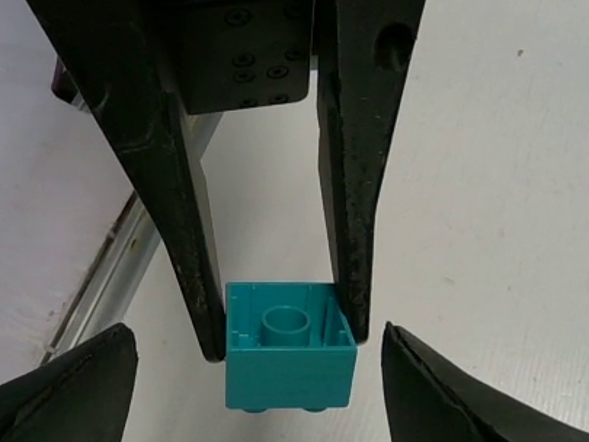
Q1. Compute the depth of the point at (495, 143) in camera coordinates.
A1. That's 41.6 centimetres.

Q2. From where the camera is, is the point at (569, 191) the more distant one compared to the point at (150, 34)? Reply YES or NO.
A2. YES

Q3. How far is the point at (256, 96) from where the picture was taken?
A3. Maybe 18.1 centimetres.

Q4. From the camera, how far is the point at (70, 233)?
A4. Around 43.0 centimetres.

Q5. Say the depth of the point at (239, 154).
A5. Estimated at 44.5 centimetres.

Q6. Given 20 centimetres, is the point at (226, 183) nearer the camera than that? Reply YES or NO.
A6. NO

